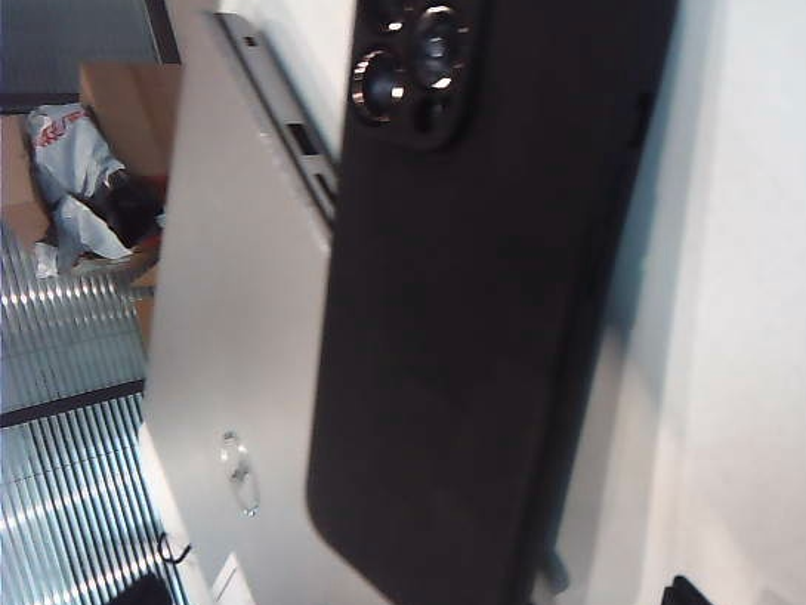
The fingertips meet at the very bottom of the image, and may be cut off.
Q: in the tool frame, how should the end effector translate to align with the phone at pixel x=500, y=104? Give it in mm. Use a full sentence. -> To center the phone on the tool axis, the gripper moves 11 mm to the right and 51 mm up.
The phone: how far in front of the fingers, along the direction the hand points? Give it in mm. Use a full sentence. -> The forward offset of the phone from the gripper's fingertips along the tool axis is 78 mm.
